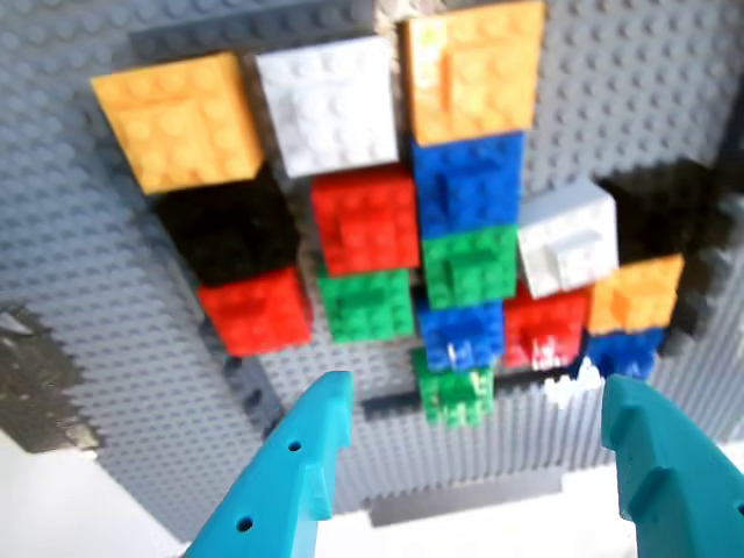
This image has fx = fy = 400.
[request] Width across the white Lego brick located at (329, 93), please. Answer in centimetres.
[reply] I'd say 3.0 centimeters.
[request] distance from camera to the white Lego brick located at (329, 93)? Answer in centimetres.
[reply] That's 9.7 centimeters.
